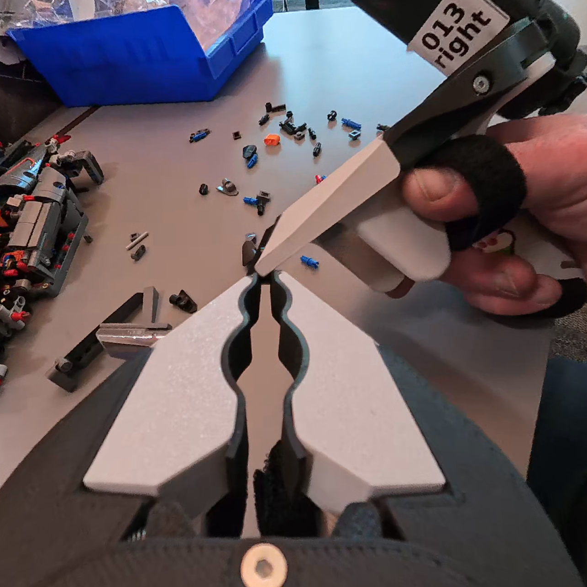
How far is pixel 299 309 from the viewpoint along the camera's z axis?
110 millimetres

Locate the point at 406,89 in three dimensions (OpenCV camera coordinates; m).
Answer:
(0.115, -0.213, 0.412)

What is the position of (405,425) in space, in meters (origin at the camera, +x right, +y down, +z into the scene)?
(0.022, 0.027, 0.074)

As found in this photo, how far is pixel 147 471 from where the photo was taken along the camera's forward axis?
0.062 metres

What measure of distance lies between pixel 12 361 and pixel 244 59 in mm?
500

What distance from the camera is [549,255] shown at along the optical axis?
0.182m

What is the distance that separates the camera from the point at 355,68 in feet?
1.529

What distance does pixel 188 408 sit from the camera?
7.5 cm

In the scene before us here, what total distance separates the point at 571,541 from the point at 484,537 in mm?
162

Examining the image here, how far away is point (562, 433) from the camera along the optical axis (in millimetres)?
258

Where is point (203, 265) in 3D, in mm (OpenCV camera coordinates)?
(-74, -21, 291)

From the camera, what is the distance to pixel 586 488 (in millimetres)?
181

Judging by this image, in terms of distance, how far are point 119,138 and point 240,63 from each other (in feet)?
0.674

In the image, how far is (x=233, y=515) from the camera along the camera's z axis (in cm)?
17.4

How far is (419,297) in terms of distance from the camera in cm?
24.2

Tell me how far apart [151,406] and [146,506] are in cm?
2.2
